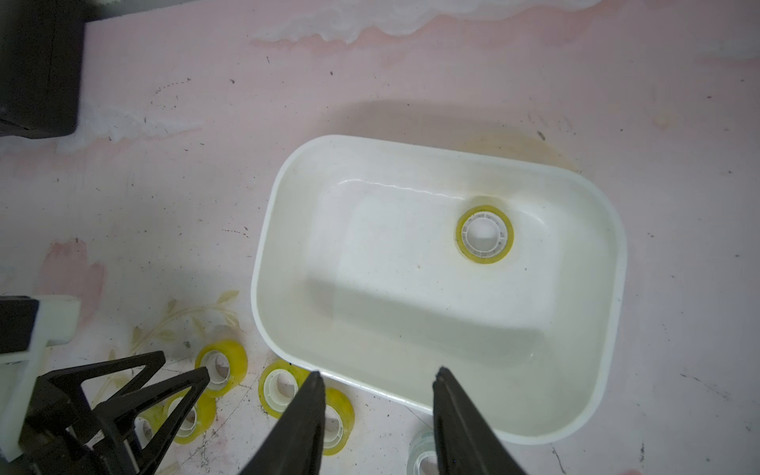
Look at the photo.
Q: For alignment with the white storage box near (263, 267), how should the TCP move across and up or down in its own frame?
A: Left by 9.7 cm, down by 3.8 cm.
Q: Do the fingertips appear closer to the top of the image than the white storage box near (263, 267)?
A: No.
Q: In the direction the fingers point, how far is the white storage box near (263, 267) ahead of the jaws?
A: 12.7 cm.
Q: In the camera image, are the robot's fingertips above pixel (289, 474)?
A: Yes.
